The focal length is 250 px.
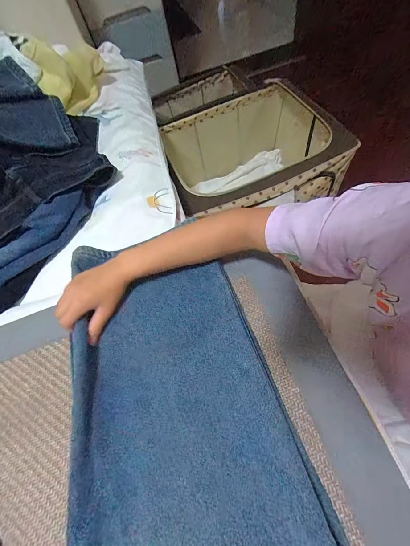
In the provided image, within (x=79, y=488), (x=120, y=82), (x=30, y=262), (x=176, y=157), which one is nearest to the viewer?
(x=79, y=488)

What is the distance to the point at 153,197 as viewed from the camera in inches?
19.53

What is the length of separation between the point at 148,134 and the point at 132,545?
70.7cm

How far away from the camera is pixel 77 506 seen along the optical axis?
9.34 inches

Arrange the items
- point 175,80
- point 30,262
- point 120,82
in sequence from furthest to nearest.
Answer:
point 175,80, point 120,82, point 30,262

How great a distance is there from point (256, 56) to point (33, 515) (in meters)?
2.108

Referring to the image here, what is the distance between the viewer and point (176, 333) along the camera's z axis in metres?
0.325

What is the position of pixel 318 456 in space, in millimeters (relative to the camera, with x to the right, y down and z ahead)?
(115, 185, 257)

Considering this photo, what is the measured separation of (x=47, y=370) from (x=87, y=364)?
0.255 ft

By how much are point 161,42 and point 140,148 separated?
0.786 metres

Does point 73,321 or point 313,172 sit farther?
point 313,172

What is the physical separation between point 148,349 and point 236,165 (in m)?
0.975

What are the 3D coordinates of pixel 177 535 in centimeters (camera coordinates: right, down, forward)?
(-2.6, 24.2, 23.4)

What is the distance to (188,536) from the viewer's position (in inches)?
9.17

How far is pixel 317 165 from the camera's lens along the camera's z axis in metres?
0.693

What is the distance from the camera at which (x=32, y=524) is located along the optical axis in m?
0.268

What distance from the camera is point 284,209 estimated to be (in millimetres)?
274

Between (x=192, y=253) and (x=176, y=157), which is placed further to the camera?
(x=176, y=157)

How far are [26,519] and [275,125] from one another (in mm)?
1172

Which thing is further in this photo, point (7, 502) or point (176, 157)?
point (176, 157)

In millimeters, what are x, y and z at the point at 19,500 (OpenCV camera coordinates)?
(-203, 249, 279)

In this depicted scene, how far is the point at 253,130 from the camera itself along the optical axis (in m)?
0.986

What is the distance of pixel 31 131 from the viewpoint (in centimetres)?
51.5
